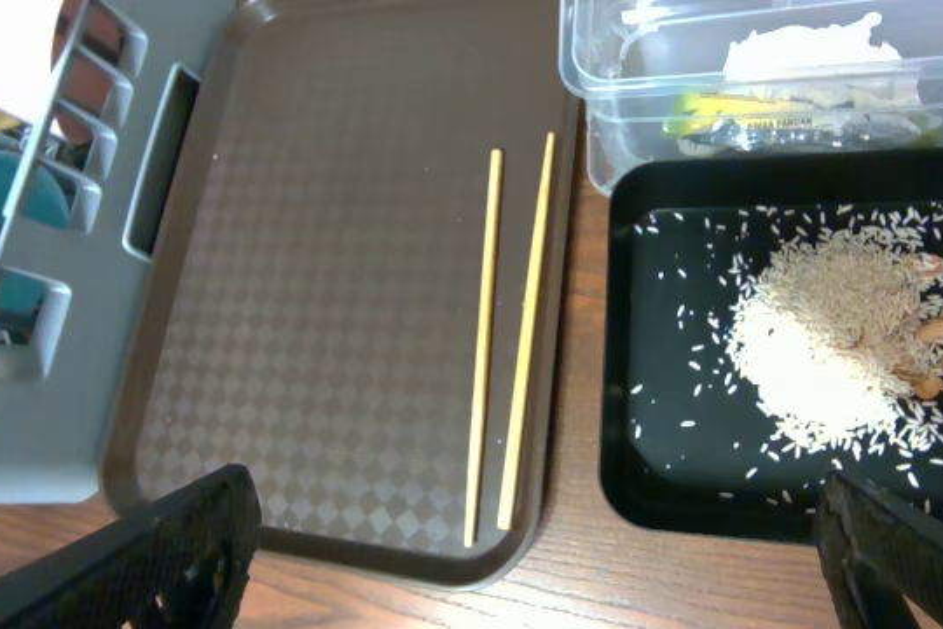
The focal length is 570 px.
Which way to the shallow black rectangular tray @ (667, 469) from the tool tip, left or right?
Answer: right
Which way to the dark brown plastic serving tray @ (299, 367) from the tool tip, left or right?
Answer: left
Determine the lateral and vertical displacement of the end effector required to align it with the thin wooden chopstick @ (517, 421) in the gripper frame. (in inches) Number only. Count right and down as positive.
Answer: (-0.3, 4.6)
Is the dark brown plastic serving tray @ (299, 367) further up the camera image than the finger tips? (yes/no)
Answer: yes
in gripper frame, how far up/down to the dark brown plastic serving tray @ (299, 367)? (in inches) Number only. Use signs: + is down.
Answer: 4.5
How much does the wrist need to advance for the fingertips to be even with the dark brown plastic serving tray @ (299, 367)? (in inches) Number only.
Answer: 9.7
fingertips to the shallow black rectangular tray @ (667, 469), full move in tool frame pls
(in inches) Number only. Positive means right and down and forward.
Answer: (2.8, 5.0, 6.5)
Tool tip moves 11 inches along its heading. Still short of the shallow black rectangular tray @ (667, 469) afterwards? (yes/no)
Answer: no
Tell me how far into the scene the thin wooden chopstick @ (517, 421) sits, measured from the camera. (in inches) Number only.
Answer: 12.5
